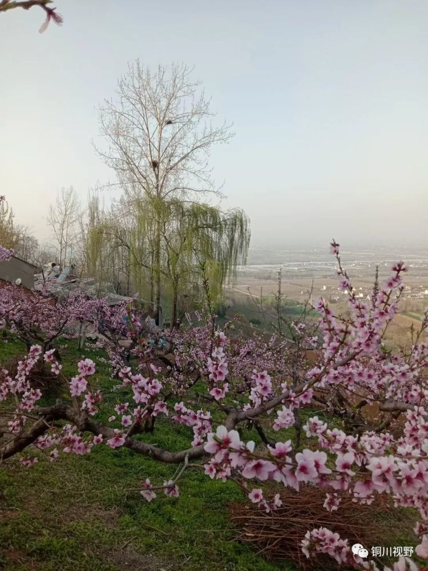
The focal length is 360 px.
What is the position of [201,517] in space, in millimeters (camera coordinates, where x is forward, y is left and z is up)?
(2977, 100, -1890)

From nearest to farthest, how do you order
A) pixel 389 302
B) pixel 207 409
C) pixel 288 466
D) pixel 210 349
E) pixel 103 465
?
pixel 288 466 < pixel 389 302 < pixel 103 465 < pixel 210 349 < pixel 207 409

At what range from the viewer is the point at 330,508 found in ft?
7.33

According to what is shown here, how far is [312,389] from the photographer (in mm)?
1967

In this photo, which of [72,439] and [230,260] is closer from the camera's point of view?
[72,439]

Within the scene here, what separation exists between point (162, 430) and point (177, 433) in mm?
208

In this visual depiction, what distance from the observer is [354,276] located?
3.10m

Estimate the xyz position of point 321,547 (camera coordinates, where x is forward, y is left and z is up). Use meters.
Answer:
(2.27, -0.67, -1.63)

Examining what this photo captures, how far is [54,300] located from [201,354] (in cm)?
517

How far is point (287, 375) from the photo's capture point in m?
5.78

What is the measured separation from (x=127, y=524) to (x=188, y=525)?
47cm

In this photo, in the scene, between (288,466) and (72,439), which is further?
(72,439)

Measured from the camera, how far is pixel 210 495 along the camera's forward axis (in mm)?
3334

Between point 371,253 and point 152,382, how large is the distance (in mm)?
4768

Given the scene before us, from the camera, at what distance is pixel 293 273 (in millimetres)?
6926

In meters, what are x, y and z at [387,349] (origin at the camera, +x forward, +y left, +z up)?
(2.76, -1.31, -0.48)

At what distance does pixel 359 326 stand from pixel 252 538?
185 cm

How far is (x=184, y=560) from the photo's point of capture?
2404 mm

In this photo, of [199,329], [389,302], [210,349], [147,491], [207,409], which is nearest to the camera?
[147,491]

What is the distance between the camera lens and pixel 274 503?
7.79 feet

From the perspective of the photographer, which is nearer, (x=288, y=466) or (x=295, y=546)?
(x=288, y=466)

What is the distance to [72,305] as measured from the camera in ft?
23.7

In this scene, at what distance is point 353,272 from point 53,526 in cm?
310
